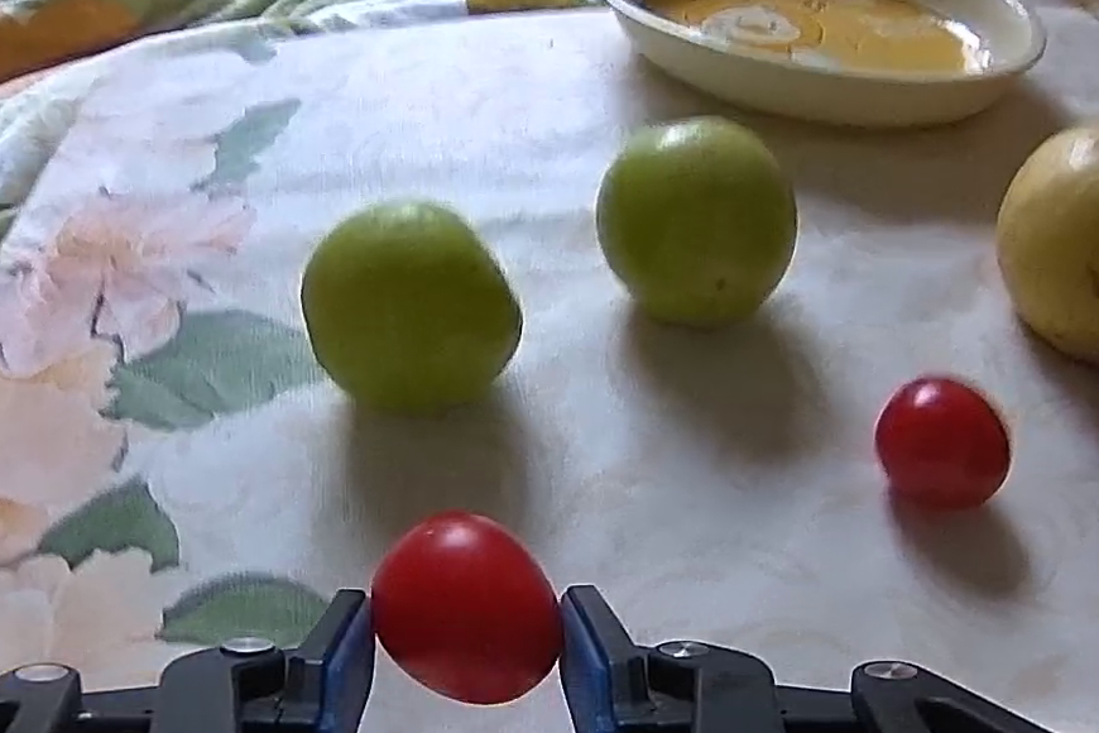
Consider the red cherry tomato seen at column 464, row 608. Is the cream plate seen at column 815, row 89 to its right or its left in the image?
Right
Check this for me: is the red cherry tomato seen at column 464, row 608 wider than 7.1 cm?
No
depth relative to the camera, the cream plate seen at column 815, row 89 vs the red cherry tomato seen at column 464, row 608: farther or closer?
Farther
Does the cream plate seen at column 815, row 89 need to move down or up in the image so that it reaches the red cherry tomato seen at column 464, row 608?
Down
